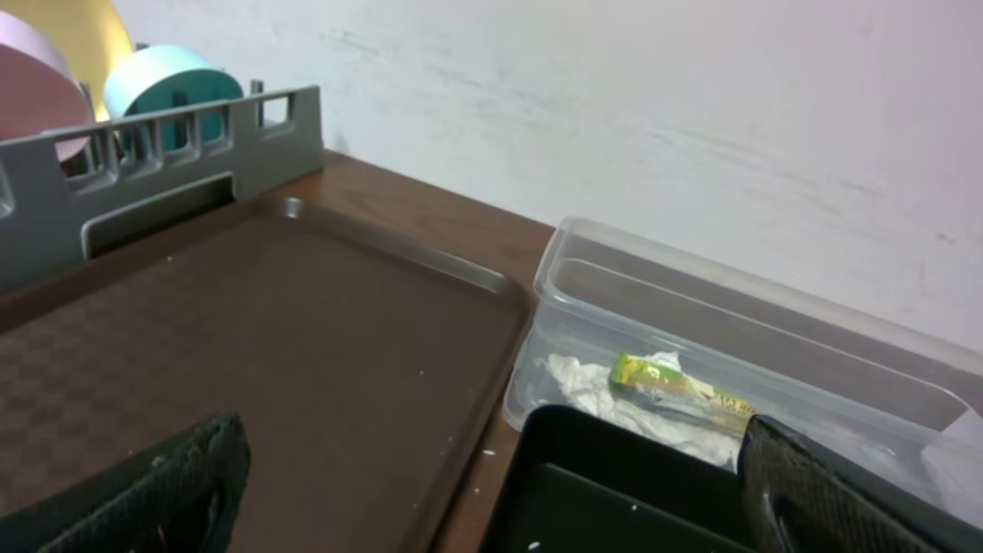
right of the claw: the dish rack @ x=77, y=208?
nope
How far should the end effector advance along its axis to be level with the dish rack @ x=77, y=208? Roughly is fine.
I'd say 26 centimeters.
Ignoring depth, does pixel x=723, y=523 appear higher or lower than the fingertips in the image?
In the image, pixel x=723, y=523 appears lower than the fingertips.
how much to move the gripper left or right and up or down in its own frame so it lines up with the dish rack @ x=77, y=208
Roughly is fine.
Shift 29 centimeters to the left and 3 centimeters down.
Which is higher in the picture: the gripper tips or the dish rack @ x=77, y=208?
The dish rack @ x=77, y=208 is higher in the picture.
